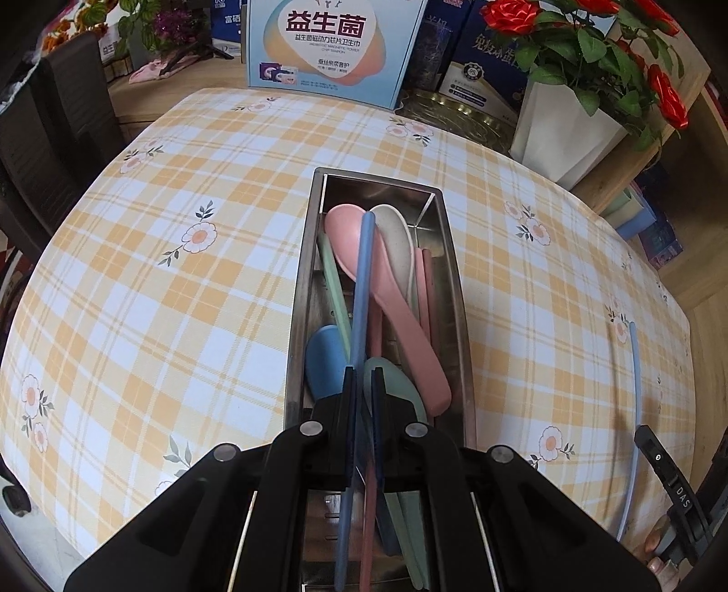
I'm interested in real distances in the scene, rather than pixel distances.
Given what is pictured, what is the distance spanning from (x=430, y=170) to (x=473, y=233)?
0.301 ft

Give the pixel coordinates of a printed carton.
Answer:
[327, 46]

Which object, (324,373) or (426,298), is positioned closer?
(324,373)

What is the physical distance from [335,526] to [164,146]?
15.72 inches

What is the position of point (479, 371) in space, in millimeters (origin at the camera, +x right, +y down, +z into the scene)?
(85, 50, 188)

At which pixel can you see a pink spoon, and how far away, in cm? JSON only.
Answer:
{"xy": [391, 292], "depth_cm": 16.5}

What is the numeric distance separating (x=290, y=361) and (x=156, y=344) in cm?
11.0

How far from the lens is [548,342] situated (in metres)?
0.21

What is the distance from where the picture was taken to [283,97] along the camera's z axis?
0.31 metres

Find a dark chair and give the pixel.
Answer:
[50, 137]

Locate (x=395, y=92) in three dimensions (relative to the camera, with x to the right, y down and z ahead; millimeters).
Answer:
(53, -337, 354)

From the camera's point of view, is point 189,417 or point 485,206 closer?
point 189,417

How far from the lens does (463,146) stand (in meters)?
0.32

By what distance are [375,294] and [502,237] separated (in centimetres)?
17.4

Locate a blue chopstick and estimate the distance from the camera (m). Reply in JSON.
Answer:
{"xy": [364, 283], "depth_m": 0.157}

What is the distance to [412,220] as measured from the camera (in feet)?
0.72

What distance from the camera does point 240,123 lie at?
0.27m

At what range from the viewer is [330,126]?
28.4 centimetres

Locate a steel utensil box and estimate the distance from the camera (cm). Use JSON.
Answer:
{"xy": [455, 292], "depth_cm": 16.4}

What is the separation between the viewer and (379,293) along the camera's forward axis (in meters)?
0.16

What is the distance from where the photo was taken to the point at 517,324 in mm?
212

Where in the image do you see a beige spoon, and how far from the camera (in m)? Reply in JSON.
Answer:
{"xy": [396, 228], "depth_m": 0.192}

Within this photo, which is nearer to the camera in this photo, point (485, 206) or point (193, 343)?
point (193, 343)
